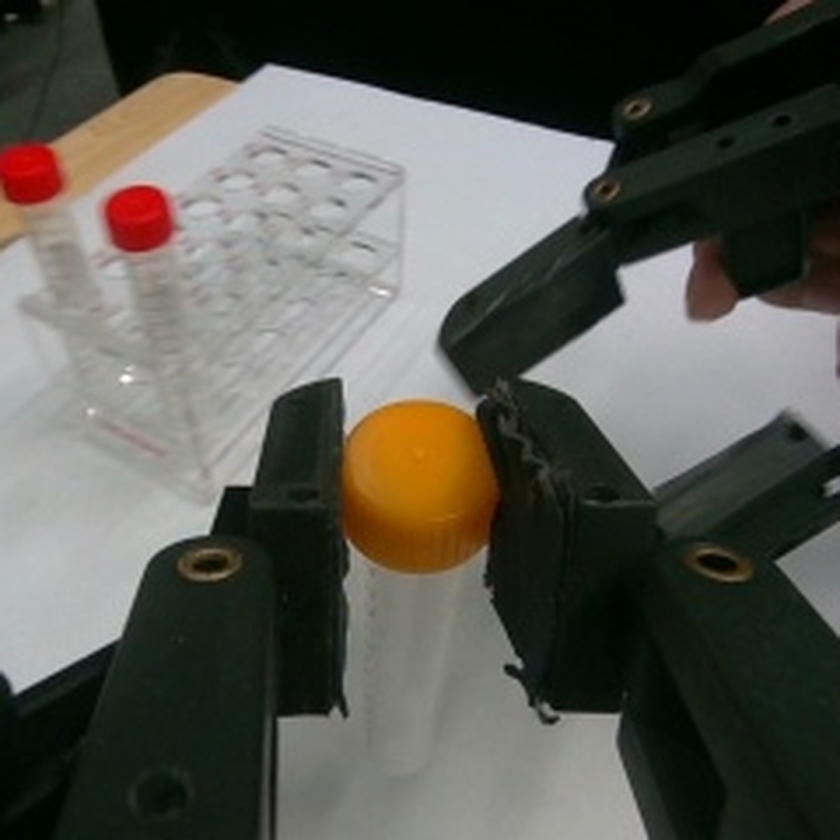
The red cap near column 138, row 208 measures 1.8 cm across.
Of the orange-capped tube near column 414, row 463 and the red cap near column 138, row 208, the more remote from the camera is the red cap.
